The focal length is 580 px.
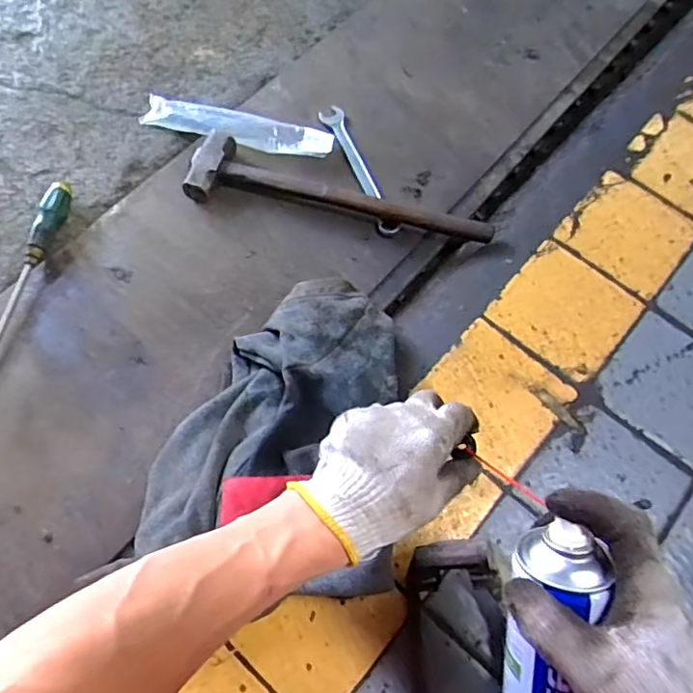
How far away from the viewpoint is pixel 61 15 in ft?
3.046

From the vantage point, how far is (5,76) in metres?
0.878

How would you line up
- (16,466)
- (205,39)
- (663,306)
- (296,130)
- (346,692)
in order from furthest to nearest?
1. (205,39)
2. (296,130)
3. (663,306)
4. (16,466)
5. (346,692)

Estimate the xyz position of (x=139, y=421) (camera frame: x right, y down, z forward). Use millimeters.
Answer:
(-244, 88, 680)

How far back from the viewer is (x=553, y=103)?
0.883 m

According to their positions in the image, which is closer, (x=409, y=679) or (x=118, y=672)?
(x=118, y=672)

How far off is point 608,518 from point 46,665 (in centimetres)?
30.8

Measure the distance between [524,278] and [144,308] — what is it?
0.487m

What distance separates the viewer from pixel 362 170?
833mm

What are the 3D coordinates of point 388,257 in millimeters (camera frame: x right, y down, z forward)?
(57, -120, 778)

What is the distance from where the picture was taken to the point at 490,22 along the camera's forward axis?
3.093ft

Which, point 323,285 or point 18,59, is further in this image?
point 18,59

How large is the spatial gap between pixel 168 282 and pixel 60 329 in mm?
145

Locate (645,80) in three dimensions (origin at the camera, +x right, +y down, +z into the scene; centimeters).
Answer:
(46.0, -40.9, 88.9)

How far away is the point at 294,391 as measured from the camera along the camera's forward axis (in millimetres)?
633

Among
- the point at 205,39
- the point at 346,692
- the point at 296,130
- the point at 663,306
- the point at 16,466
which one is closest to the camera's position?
the point at 346,692

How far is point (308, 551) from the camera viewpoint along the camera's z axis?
15.07 inches

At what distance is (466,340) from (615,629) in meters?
0.412

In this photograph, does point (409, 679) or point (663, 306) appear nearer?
point (409, 679)

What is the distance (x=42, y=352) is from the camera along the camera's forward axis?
71.2 centimetres

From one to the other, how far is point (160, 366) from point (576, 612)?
0.529 meters

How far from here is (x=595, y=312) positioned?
71.9cm

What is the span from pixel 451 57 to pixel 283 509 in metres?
0.793
